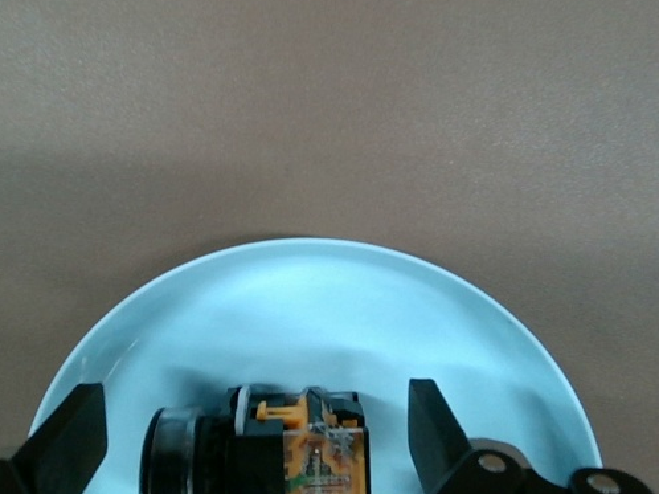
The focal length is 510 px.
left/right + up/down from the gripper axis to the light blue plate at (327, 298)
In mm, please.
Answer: right 22, up 28
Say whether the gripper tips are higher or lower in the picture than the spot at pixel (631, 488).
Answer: higher
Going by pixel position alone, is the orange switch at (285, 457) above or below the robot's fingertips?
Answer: below
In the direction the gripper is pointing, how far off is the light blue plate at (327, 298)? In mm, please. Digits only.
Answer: 8
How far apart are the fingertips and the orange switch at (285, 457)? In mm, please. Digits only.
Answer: 22
